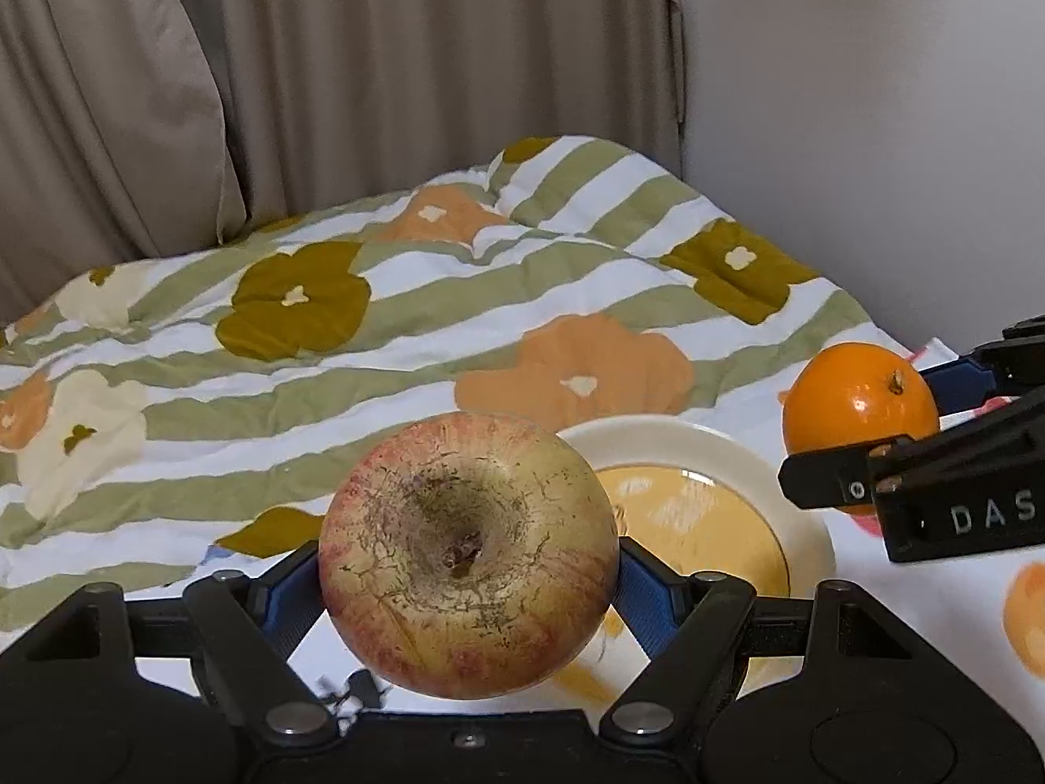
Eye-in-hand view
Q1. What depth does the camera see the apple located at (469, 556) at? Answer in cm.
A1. About 11.8 centimeters

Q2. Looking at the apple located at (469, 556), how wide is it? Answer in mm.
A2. About 65 millimeters

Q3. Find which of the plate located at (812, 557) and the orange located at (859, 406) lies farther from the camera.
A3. The plate

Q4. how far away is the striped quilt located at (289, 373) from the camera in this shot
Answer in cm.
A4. About 78.6 centimeters

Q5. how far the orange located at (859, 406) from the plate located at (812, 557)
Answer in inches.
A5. About 6.2 inches

